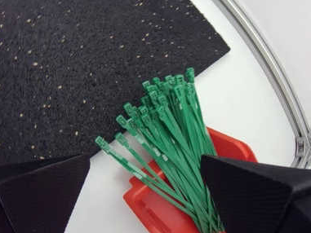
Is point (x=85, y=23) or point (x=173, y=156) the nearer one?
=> point (x=173, y=156)
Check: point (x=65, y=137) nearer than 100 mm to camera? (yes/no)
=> no
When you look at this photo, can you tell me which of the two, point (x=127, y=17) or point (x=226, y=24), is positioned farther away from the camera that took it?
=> point (x=226, y=24)
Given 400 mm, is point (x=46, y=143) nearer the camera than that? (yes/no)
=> yes
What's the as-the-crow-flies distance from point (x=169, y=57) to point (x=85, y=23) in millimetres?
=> 154
